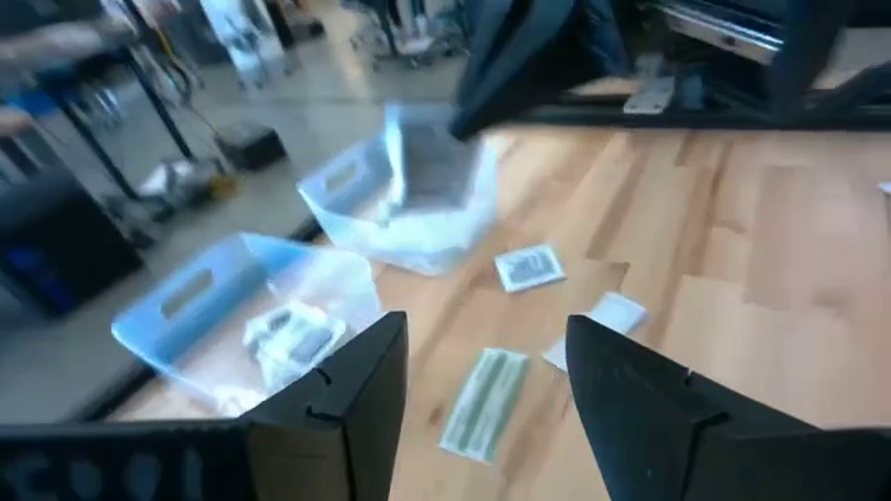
How far in front of the tool tip does the greenish-white strip packet @ (487, 398) sit along the gripper's axis, ignoring sideways offset? Report lengths in m.
=> ~0.174 m
What's the end-effector-frame vertical offset between the gripper's line and the greenish-white strip packet @ (487, 398)? Report lengths in m.
=> Down by 0.154 m
